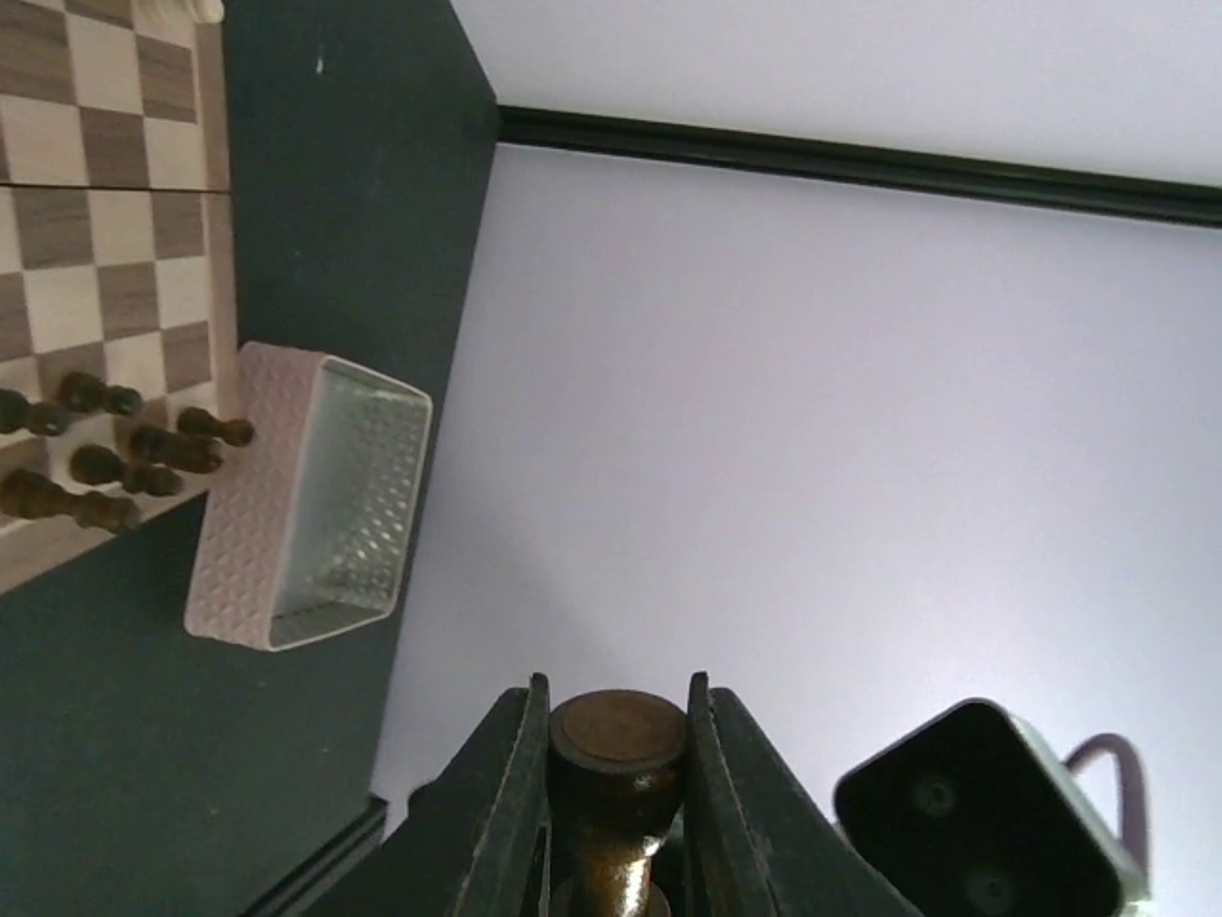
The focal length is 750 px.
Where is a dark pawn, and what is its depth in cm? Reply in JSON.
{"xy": [96, 467], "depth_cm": 29.3}
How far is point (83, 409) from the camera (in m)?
0.287
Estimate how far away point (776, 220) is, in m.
0.779
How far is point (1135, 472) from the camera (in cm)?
71.5
